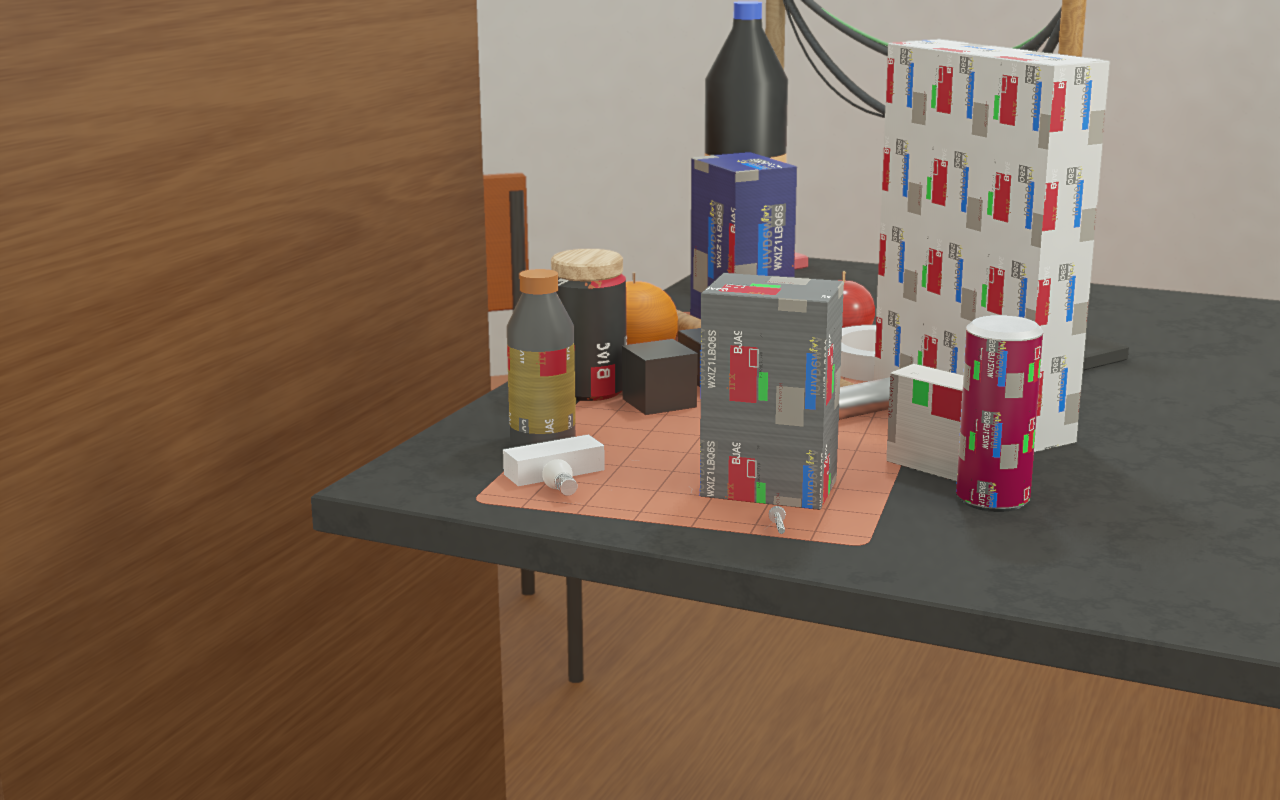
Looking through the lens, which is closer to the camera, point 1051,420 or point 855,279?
point 1051,420

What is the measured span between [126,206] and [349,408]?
1.467ft

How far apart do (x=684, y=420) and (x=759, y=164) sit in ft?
1.102

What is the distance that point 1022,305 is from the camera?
1.215 m

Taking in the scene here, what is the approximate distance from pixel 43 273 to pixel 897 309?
29.21 inches

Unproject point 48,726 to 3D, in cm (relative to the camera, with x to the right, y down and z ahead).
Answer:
(-54.3, 30.0, 144.1)

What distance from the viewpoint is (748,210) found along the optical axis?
1.516 metres

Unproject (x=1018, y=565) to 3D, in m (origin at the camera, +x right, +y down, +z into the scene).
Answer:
(0.251, 0.110, 1.041)

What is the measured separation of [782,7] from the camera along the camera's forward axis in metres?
1.749

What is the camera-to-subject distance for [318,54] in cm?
169.4

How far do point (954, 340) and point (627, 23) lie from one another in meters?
2.766

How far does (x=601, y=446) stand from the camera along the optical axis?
1.205 metres

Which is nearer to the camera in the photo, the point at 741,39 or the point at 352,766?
the point at 741,39

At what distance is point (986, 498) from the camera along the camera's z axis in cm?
112.4

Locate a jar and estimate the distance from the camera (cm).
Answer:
(594, 318), 134.3 cm

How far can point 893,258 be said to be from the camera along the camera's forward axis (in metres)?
1.346

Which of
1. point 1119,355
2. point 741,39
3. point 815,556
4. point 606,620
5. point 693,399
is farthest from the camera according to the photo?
point 606,620

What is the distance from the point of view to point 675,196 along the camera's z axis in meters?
4.070
